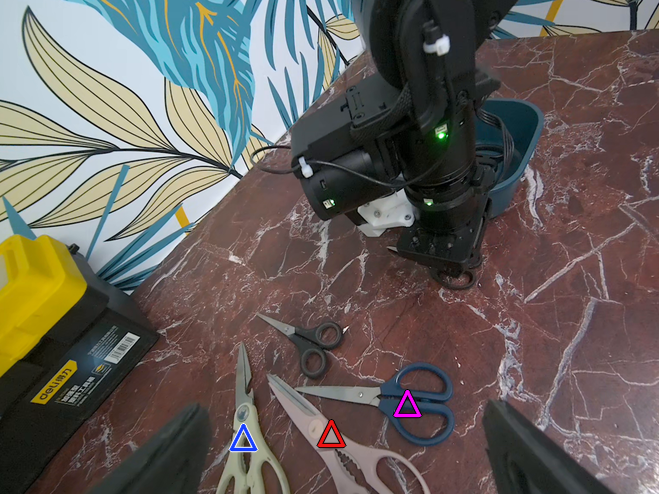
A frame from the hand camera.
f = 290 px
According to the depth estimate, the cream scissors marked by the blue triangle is 31 centimeters from the camera.
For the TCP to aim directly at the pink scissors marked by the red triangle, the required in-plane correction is 1 centimeter to the left and 19 centimeters down.
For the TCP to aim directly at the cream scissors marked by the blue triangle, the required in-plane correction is 11 centimeters to the left and 22 centimeters down.
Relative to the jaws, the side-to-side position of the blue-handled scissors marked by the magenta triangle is 6 centimeters to the right.
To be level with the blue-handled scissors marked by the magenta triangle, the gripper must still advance 12 centimeters.
